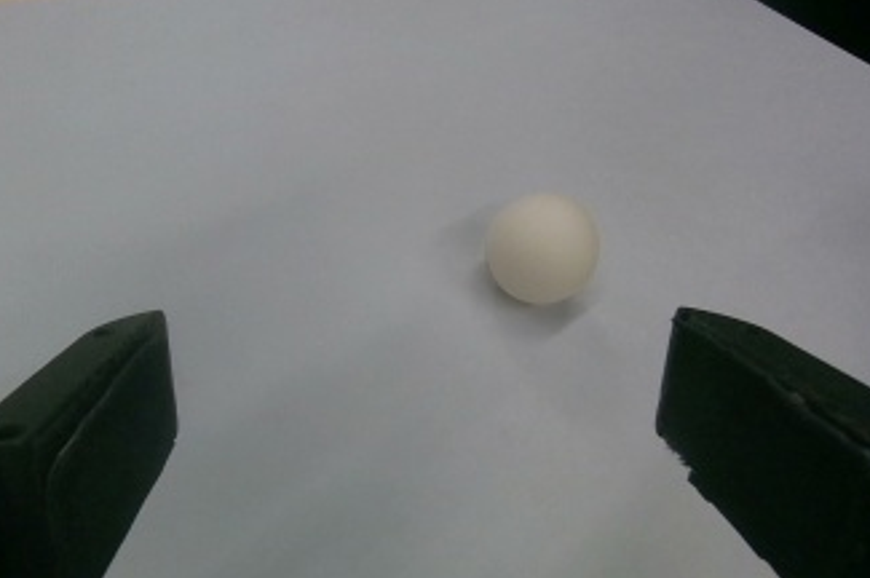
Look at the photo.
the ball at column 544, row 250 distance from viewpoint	7.6 in
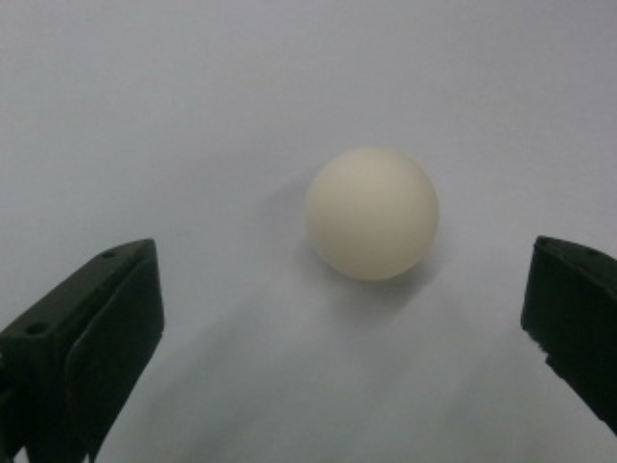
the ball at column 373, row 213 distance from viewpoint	4.3 in
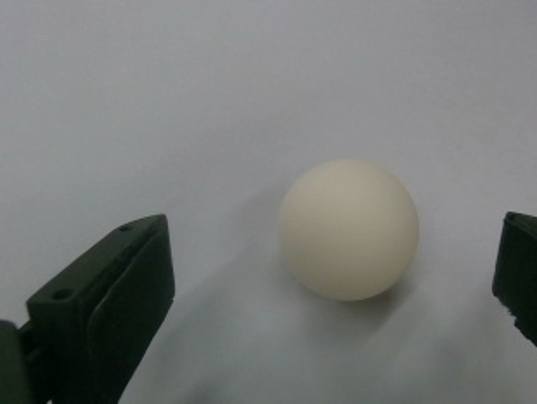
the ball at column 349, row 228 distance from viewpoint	3.5 in
